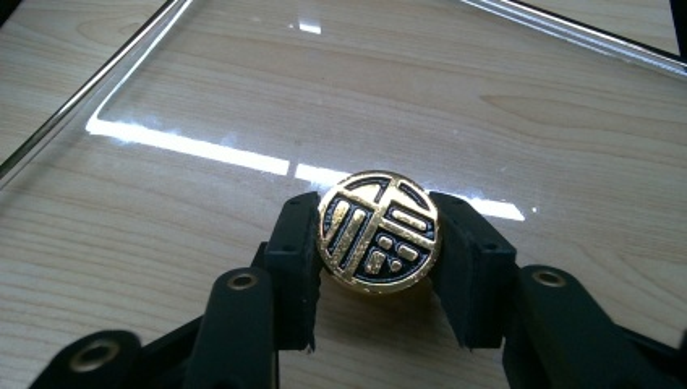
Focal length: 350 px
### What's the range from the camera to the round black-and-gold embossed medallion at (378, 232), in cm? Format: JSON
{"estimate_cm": 8.6}

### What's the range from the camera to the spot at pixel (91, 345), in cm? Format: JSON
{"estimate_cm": 5.5}

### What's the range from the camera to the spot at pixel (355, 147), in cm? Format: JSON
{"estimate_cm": 13.3}

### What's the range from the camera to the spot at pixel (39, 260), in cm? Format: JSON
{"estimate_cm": 11.8}

